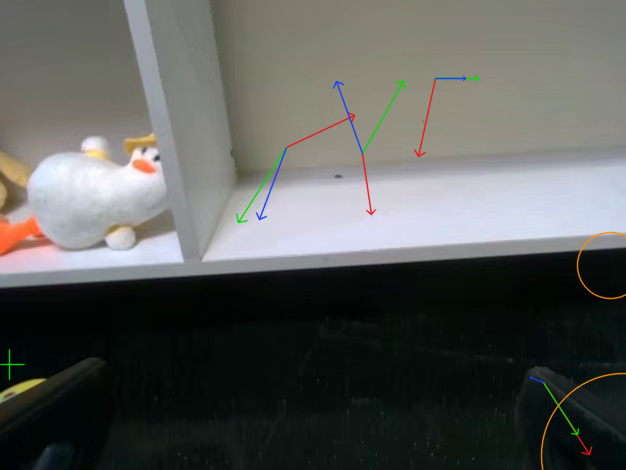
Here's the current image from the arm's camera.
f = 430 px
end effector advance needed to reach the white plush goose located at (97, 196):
0.22 m.
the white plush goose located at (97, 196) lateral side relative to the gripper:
Left.
